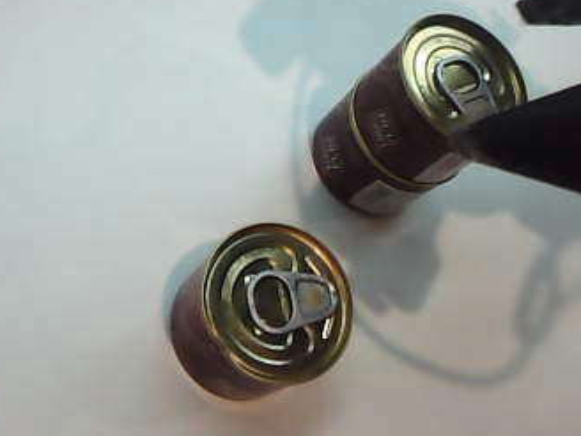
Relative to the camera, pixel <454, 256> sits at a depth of 0.35 metres.
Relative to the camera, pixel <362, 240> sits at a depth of 0.33 metres.
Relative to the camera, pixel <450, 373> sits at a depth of 0.33 metres.
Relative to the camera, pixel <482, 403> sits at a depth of 0.33 metres.
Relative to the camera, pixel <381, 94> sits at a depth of 0.28 metres.
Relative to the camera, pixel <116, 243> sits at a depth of 0.29 metres.
